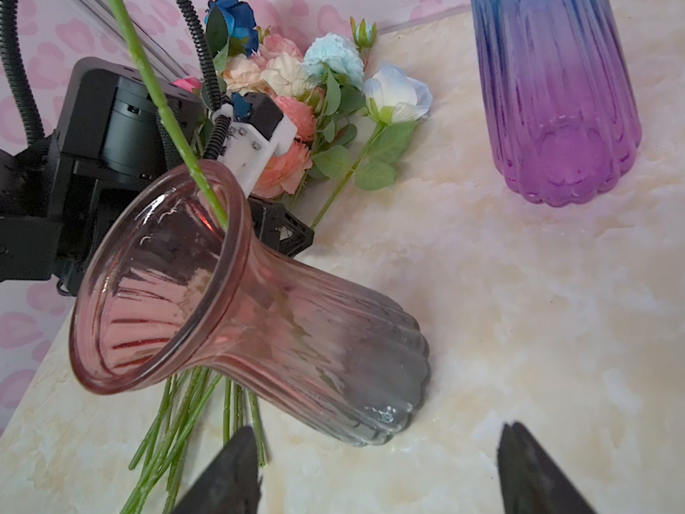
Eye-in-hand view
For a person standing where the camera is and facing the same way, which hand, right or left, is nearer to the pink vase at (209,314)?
Left
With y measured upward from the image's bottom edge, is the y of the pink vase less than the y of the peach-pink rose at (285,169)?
Yes
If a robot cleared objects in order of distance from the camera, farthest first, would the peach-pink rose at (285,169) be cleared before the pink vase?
Yes
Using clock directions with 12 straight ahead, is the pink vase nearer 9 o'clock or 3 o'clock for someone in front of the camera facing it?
3 o'clock
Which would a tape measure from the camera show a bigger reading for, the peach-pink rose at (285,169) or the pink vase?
The peach-pink rose
